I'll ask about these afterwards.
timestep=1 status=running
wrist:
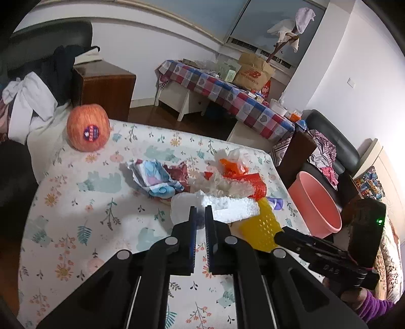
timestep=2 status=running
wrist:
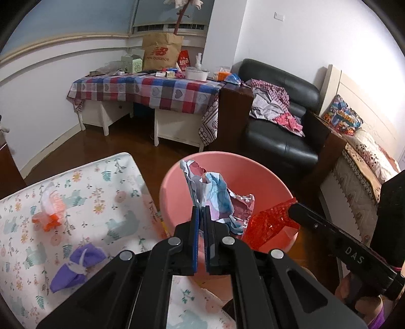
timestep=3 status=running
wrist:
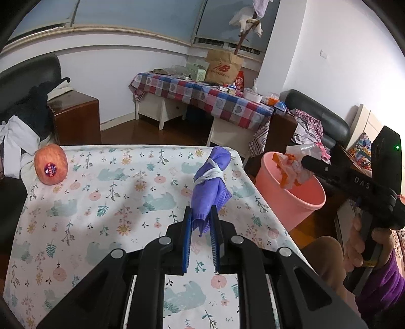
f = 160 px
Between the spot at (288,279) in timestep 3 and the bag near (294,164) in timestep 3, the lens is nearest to the spot at (288,279) in timestep 3.
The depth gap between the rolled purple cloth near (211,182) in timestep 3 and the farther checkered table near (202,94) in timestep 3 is 0.95 m.
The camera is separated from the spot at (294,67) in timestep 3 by 1.15 m.
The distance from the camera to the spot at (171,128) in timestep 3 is 1.56 m.
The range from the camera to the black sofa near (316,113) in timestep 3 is 1.12 m.
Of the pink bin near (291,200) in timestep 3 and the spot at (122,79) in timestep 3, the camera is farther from the spot at (122,79) in timestep 3.
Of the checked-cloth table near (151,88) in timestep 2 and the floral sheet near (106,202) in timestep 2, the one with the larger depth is the checked-cloth table.
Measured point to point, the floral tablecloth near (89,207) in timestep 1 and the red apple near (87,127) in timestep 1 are 0.11 m apart.
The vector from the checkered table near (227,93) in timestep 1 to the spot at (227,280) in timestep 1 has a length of 1.19 m.
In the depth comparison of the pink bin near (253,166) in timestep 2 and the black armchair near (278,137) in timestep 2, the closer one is the pink bin.
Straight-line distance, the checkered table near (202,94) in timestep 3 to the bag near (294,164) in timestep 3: 1.09 m.
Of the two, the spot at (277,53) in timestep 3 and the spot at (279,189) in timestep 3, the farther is the spot at (277,53) in timestep 3.
